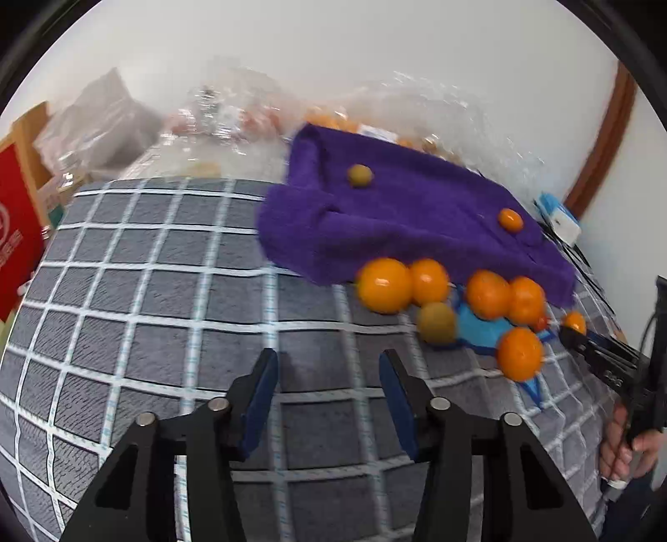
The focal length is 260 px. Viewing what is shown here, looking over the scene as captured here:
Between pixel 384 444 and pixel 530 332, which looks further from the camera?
pixel 530 332

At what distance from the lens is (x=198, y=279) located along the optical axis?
0.143 meters

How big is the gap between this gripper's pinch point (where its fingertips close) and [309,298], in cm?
3.8

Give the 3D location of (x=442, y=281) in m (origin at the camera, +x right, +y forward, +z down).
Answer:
(0.074, 0.155, -0.005)

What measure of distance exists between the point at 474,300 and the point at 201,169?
0.275 m

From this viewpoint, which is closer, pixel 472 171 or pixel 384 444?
pixel 384 444

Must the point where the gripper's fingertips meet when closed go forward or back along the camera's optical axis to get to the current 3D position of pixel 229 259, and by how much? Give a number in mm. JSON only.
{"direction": "forward", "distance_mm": 28}

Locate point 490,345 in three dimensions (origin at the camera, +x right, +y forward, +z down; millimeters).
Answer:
(121, 161, 42)

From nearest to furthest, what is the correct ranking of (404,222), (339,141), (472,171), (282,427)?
1. (282,427)
2. (404,222)
3. (339,141)
4. (472,171)

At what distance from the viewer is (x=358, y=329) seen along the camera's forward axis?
0.485 feet

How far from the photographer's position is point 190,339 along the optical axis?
11.9 cm

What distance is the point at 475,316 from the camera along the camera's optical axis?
175 millimetres

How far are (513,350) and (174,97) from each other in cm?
62.4

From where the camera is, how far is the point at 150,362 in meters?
0.104

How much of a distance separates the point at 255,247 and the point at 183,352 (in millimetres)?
86

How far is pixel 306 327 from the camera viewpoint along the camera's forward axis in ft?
0.456

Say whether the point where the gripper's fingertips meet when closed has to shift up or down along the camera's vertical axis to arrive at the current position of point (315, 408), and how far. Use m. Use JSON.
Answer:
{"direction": "down", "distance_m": 0.021}

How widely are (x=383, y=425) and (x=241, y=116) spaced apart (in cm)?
33.0

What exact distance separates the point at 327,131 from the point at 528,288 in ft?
0.906

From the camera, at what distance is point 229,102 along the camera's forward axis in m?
0.233

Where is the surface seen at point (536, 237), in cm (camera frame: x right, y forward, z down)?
(29.0, 26.6, -7.3)

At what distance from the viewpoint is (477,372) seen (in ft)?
0.458

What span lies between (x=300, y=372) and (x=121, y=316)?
4.37 inches

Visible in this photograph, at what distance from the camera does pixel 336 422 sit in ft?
0.357

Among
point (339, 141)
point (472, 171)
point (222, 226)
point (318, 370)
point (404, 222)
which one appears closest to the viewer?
point (318, 370)

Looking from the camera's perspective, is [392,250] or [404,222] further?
[404,222]

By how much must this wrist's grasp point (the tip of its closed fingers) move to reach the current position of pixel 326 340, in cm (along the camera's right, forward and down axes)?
(-0.1, 0.7, -0.7)
